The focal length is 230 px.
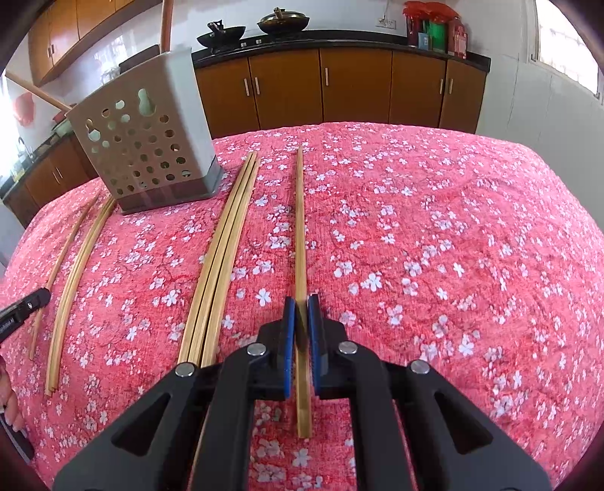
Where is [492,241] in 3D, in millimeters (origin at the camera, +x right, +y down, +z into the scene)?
(157, -3, 145)

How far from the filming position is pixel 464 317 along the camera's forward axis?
0.364 feet

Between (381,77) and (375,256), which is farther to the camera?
(381,77)

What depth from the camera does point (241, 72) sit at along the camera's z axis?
0.973 meters

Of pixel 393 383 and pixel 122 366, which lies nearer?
pixel 393 383

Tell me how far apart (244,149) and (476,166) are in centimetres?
30.1

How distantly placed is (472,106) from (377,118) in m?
0.757

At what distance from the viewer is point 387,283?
0.134 m

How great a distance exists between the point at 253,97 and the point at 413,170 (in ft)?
3.996

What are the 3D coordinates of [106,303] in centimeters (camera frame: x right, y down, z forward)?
(-15.8, 4.7, 13.4)

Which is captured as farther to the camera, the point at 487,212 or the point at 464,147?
the point at 464,147

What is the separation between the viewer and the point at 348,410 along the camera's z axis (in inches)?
3.53

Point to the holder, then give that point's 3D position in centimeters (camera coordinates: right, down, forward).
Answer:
(151, 139), at (-12.8, -9.0, 15.4)

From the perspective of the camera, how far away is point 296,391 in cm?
9.9

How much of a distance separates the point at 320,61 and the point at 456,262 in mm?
1287

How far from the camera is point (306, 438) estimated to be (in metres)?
0.082

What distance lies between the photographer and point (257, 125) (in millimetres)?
1238

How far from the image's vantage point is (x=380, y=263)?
0.471 feet
